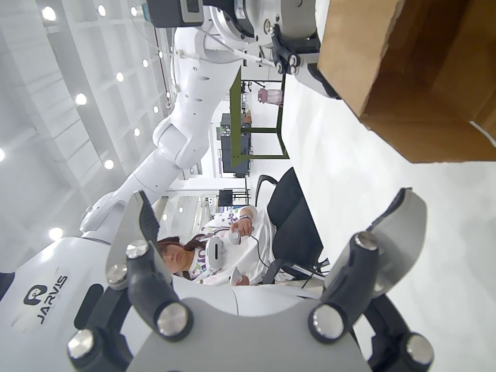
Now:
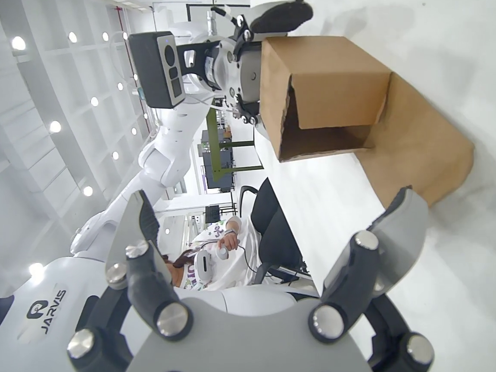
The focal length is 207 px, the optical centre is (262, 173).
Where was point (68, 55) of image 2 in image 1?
[96, 28]
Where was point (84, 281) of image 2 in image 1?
[87, 268]
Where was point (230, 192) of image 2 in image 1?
[244, 178]
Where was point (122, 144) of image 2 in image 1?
[144, 121]
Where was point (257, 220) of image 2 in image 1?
[274, 212]
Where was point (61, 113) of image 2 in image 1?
[87, 86]
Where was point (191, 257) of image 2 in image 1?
[203, 242]
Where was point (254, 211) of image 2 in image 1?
[271, 203]
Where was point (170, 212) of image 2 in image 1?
[185, 192]
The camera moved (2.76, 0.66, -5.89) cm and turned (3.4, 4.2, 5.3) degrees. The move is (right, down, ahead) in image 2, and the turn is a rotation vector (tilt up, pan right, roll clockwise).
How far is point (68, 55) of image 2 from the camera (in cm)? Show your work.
Same point in image 1: (96, 28)
Lens distortion: too large to triangulate
Depth by eye ≈ 406.6 cm
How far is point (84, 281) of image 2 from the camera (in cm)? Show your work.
Same point in image 1: (87, 268)
Lens distortion: too large to triangulate
Depth by eye ≈ 36.0 cm
